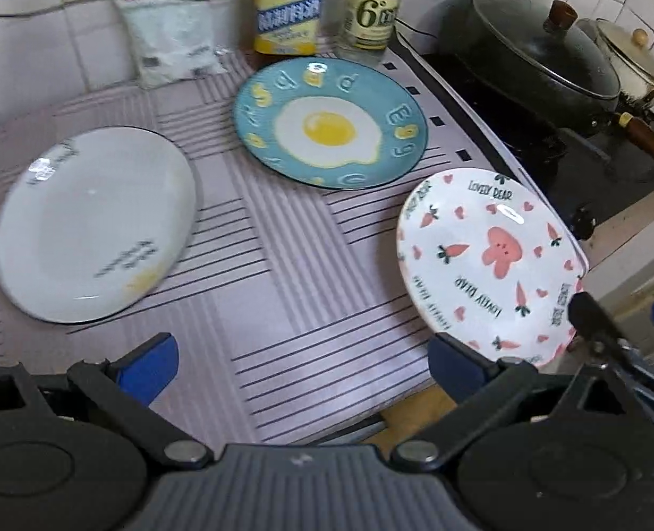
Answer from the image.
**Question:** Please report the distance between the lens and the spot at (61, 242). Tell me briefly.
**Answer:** Close to 0.291m.

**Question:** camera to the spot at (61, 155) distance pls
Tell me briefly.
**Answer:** It's about 0.317m away.

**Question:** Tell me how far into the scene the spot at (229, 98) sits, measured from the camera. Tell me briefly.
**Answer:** The camera is 0.412m from the spot at (229, 98).

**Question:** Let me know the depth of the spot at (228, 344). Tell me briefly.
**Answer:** That's 0.302m.

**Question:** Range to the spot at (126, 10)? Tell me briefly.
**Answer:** I'd estimate 0.314m.

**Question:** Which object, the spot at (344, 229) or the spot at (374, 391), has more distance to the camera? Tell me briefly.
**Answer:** The spot at (344, 229), it's more distant.

